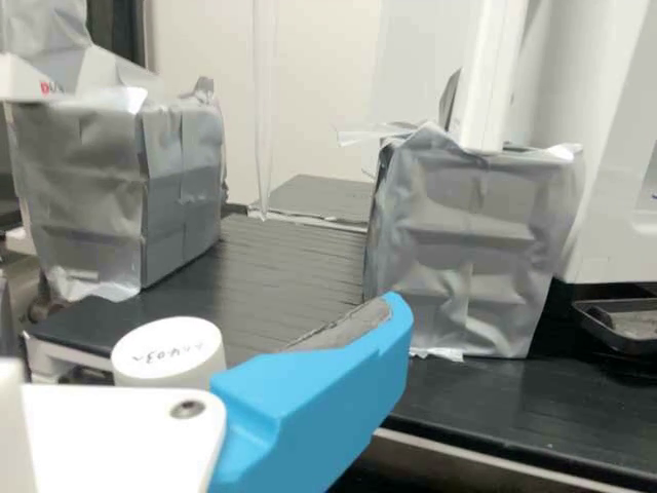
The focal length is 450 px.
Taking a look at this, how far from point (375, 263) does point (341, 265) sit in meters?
0.112

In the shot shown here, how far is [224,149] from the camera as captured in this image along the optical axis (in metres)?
0.359

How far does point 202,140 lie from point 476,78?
0.636 ft

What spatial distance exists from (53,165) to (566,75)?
30.1 centimetres

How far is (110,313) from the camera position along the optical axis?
257mm

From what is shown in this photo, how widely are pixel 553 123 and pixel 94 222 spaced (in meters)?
0.278

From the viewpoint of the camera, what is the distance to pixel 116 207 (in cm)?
27.1

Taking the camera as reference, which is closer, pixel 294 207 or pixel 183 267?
pixel 183 267

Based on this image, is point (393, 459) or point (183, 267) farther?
point (183, 267)

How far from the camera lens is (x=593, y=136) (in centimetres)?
23.1

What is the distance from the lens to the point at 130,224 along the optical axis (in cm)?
27.3

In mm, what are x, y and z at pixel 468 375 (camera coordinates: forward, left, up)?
(230, -70, -66)

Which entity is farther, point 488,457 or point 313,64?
point 313,64

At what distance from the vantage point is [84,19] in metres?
0.281

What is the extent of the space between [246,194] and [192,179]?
0.703m

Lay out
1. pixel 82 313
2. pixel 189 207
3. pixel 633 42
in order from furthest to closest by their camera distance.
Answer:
pixel 189 207 > pixel 82 313 > pixel 633 42

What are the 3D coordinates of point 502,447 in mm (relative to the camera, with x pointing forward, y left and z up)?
(186, -70, -83)

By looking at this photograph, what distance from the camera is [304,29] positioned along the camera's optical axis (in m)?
0.873

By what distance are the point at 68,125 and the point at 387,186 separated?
0.189 metres

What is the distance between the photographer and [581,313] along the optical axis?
24.3 cm

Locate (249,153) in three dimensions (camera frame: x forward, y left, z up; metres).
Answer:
(0.974, 0.180, 0.202)

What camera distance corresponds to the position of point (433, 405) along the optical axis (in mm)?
205

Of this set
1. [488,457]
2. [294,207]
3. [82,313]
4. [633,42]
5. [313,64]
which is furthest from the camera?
[313,64]
